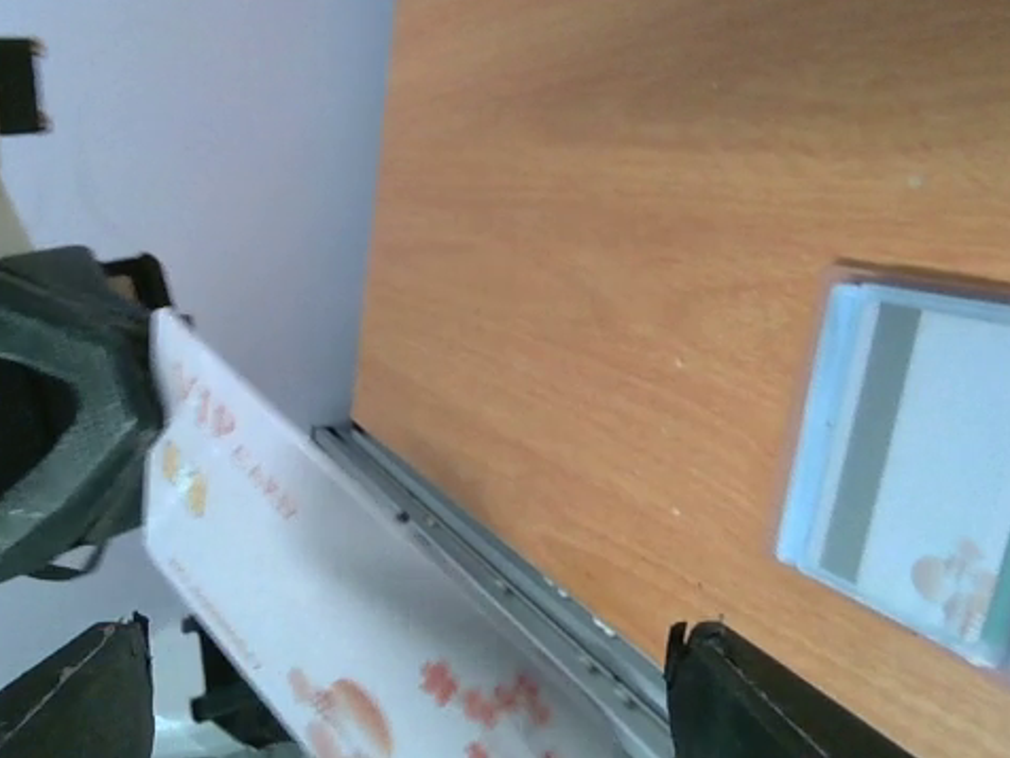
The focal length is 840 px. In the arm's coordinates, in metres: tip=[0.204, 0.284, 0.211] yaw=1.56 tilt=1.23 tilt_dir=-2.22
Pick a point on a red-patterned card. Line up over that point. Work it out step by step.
Red-patterned card: at (467, 752)
Spot straight below the gripper: (441, 662)
Offset right in the picture ≈ -0.001 m
Offset up in the picture ≈ -0.010 m
Picture right, in the arm's axes = (cos(yaw), sin(yaw)) = (cos(1.56), sin(1.56)) = (0.011, 1.000)
Picture up, in the arm's axes = (-sin(yaw), cos(yaw)) = (-1.000, 0.011)
Move = offset right × picture right + offset up × picture up = -0.001 × (0.011, 1.000) + (-0.010) × (-1.000, 0.011) = (0.010, -0.001) m
Goal = tip + move = (0.204, 0.284) + (0.010, -0.001) = (0.214, 0.283) m
Distance to move = √(0.010² + (-0.001)²) = 0.010 m
Lined up to begin with (within 0.02 m)? 0.010 < 0.02, so yes
